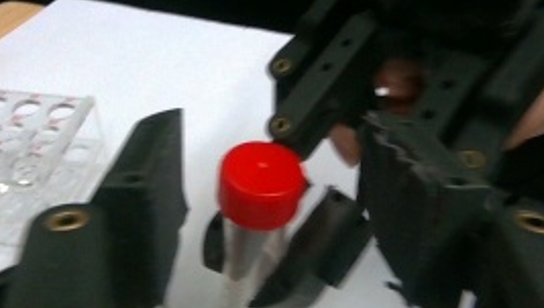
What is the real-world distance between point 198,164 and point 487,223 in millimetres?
286

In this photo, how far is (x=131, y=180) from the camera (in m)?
0.077

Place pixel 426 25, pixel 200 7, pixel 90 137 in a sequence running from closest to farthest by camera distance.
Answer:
pixel 426 25 → pixel 90 137 → pixel 200 7

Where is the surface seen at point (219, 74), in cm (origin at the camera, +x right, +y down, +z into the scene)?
(-5.4, -8.0, 43.8)

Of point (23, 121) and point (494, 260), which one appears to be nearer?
point (494, 260)

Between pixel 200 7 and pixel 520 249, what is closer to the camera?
pixel 520 249

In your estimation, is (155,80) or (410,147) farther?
(155,80)

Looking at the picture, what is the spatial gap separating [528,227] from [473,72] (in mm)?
68

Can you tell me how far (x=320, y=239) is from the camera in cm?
12.1

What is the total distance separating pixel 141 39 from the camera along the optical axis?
0.474 m

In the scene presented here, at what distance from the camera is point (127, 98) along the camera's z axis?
39.9 cm

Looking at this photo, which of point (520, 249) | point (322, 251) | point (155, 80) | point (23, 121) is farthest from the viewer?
point (155, 80)

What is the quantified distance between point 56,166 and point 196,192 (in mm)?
109

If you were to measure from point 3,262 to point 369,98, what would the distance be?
0.816 ft

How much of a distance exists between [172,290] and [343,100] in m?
0.176

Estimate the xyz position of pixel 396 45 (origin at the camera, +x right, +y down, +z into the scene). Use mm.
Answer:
(42, -37, 155)

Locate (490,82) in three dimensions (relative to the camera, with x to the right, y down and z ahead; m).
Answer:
(0.059, -0.020, 0.125)

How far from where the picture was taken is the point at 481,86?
0.127 meters

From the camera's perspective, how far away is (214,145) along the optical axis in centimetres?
36.4

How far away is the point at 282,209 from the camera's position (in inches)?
4.12

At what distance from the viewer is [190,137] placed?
0.370m

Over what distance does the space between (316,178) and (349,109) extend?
19.1 cm

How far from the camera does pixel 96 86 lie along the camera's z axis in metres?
0.408
